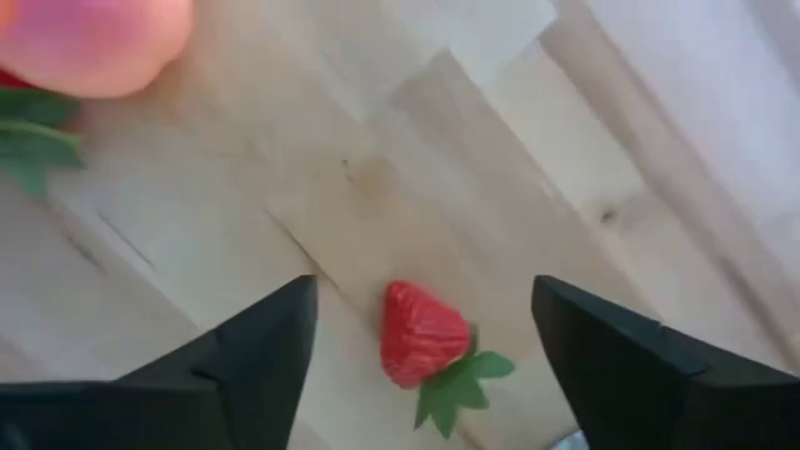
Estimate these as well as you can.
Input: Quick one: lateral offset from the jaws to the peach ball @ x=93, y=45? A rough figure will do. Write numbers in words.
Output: nine centimetres to the left
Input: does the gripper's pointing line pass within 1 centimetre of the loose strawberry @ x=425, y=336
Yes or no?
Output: no
